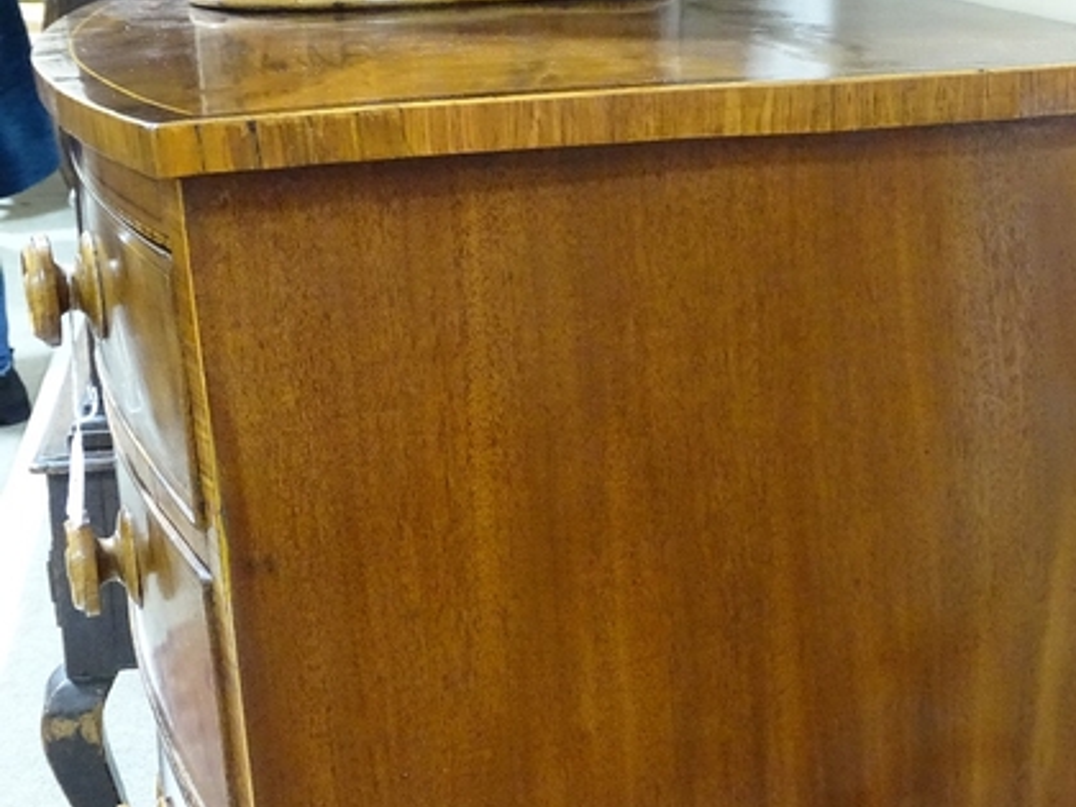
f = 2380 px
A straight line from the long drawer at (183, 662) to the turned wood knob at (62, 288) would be 20.1 centimeters long.
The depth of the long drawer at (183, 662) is 105.4 centimeters.
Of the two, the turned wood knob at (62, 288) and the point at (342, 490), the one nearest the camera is the point at (342, 490).
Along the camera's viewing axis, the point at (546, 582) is 96.0 centimeters out.
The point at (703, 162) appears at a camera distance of 93.3 centimeters.
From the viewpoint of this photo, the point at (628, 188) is 92.6 centimeters away.
